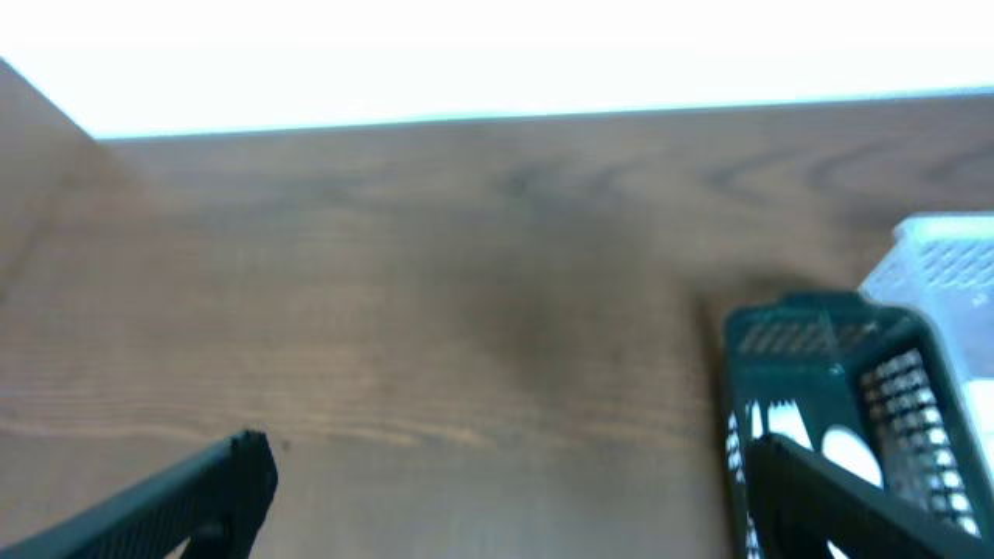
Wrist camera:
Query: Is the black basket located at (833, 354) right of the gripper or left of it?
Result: Right.
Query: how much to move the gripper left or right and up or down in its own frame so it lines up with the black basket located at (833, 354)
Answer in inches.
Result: Right: 10.0 inches / down: 5.7 inches.
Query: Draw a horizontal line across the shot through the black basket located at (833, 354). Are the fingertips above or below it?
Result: Below.
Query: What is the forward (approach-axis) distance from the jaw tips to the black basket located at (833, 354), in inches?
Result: Approx. 9.7 inches.
